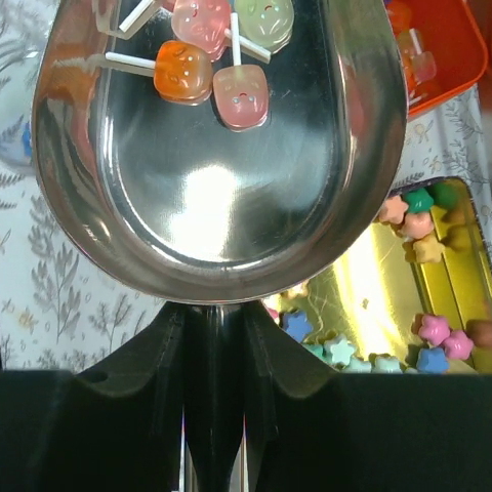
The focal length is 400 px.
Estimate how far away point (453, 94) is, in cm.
27.9
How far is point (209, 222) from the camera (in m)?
0.15
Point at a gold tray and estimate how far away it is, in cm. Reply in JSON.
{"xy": [371, 297], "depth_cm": 31.8}
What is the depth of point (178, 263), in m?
0.14
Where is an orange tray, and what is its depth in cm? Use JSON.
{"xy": [447, 25], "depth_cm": 29.1}
